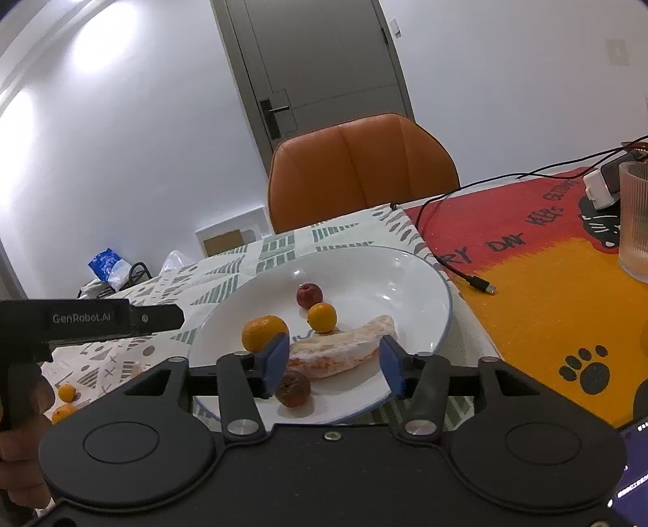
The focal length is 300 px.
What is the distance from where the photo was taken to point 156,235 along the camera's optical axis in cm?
169.4

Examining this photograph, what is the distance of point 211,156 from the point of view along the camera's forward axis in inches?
60.61

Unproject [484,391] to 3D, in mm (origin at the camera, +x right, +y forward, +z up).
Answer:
(40, 67, -32)

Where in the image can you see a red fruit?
(309, 295)

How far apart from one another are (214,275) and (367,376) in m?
0.322

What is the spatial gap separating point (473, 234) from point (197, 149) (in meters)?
1.630

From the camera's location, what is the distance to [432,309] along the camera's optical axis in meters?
0.201

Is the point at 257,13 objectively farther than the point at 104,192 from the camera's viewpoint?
No

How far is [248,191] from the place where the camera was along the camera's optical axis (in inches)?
64.84

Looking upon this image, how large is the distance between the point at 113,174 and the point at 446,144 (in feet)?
6.408

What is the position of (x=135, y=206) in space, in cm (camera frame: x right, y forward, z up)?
(-125.5, 160.1, 38.7)

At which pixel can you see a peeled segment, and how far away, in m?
(344, 353), 0.196 m

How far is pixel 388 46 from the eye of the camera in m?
1.344

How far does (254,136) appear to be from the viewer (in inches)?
59.79

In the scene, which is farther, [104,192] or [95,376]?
[104,192]

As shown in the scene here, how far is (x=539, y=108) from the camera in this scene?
59.2 centimetres

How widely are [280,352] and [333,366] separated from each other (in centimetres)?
8.6

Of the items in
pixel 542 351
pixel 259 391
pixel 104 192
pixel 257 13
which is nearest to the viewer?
pixel 259 391

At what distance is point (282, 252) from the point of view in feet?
1.442

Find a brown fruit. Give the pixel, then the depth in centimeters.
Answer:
(293, 388), 18.1 centimeters
